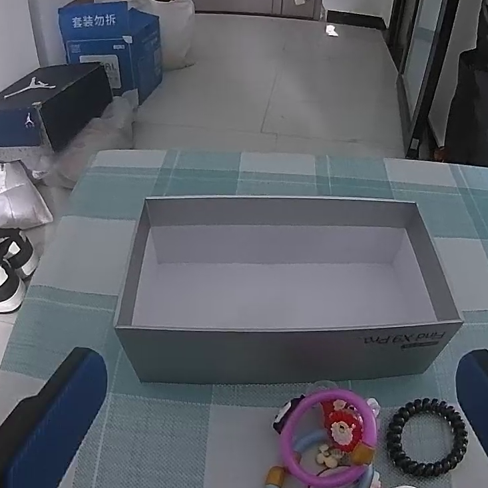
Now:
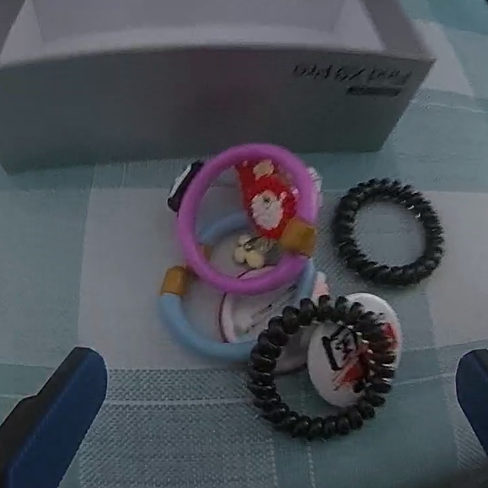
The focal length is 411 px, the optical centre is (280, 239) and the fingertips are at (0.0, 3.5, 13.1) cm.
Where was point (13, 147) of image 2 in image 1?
[152, 371]
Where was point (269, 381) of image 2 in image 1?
out of view
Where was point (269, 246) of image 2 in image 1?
[341, 455]
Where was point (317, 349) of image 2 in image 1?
out of view
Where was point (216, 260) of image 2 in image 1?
[304, 461]
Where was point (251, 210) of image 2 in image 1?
[331, 431]
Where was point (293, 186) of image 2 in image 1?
[361, 419]
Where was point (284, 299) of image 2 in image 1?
out of view
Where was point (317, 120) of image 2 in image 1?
[378, 361]
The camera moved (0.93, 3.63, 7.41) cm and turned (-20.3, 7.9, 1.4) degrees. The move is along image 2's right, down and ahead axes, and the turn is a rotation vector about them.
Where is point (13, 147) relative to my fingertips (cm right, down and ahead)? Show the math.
Same point in image 1: (152, 371)
Lens distortion: too large to triangulate
Estimated depth: about 14.2 cm
Right of the camera: about -11.1 cm
Down from the camera: about -3.9 cm
From the fingertips = (right, down, depth) - fingertips = (-11.1, -3.9, 14.2) - (0.0, 3.5, 13.1) = (-11.1, -7.4, 1.1) cm
Between the fingers? no
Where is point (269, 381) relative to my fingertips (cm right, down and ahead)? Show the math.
Same point in image 1: out of view, so can't triangulate
Estimated depth: about 13.1 cm
Right of the camera: about -0.4 cm
Down from the camera: about 4.7 cm
From the fingertips = (right, down, depth) - fingertips = (-0.4, 4.7, 13.1) - (0.0, 3.5, 13.1) = (-0.4, 1.2, 0.0) cm
Between the fingers? maybe
